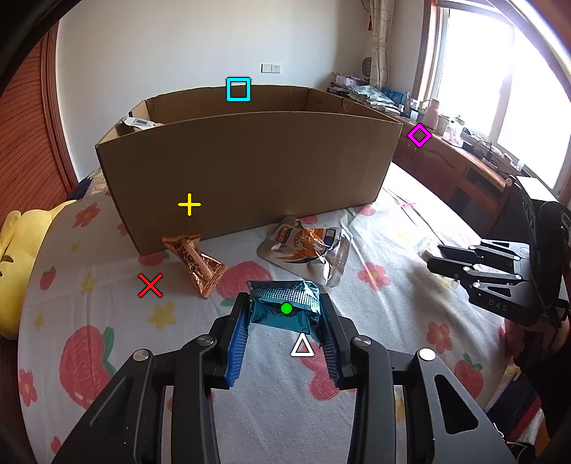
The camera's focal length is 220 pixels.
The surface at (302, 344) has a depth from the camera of 13.7 cm.
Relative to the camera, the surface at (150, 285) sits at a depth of 15.9 cm.
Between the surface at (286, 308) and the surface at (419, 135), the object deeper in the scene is the surface at (419, 135).
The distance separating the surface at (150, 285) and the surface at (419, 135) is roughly 124.3 cm.
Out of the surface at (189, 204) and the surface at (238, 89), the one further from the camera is the surface at (238, 89).
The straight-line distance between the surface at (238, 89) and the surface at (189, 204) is 22.9 cm.
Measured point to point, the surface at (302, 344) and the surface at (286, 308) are 5.5 cm apart.
